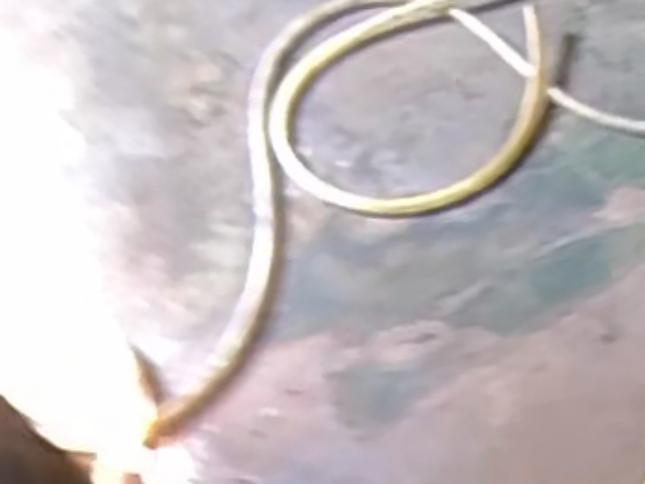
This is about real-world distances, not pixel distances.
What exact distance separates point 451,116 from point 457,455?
1.593 ft

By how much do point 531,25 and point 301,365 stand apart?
58.5cm

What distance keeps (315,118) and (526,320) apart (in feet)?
1.363

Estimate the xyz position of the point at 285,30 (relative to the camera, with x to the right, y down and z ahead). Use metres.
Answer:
(-0.052, -0.305, 1.700)

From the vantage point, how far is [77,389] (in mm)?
1436

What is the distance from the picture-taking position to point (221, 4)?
5.710 feet

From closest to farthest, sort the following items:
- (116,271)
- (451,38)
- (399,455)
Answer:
(399,455)
(116,271)
(451,38)

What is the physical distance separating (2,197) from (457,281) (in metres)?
0.636

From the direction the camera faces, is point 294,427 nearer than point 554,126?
Yes

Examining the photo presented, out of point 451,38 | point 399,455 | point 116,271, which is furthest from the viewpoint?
point 451,38

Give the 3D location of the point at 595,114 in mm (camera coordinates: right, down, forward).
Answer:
(365, -169, 1550)

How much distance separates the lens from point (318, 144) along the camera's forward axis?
158.9 centimetres

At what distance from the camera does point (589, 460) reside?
1.314 metres

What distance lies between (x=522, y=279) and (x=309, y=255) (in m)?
0.266

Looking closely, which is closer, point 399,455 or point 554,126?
point 399,455

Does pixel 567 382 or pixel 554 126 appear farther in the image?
pixel 554 126

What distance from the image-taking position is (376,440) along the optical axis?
135.3cm

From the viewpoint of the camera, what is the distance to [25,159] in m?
1.683

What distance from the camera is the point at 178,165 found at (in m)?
1.598

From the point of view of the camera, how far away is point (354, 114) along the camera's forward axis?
1.611 m

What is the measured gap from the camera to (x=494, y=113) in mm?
1594

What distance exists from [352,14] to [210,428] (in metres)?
0.645

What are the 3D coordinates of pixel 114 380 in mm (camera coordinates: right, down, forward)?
(-242, 161, 1438)
